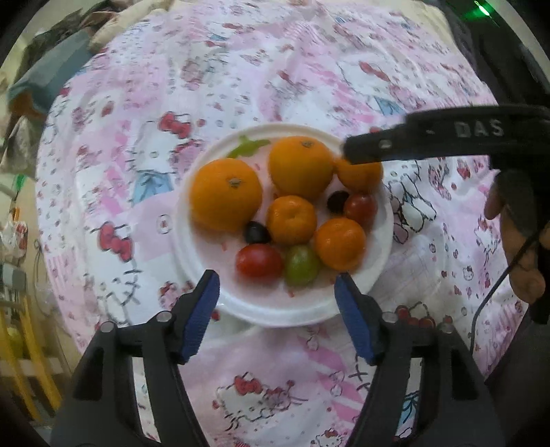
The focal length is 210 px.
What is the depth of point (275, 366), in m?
0.151
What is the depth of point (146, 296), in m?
0.158
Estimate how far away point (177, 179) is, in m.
0.204
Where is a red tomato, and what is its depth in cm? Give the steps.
Location: (258, 261)
Opposite edges: (235, 262), (283, 262)
Size in pixels = 283 - 235 = 48 px
Real size ~ 3.7 cm
Distance from the camera = focal length * real size / size in pixels = 210 * 3.7 / 48 = 16.2 cm
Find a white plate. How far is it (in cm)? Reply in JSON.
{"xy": [272, 306], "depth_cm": 15.4}
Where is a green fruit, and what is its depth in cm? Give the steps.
Location: (302, 264)
Opposite edges: (284, 265), (321, 265)
Size in pixels = 321 - 284 = 37 px
Real size ~ 3.0 cm
Distance from the camera = focal length * real size / size in pixels = 210 * 3.0 / 37 = 17.0 cm
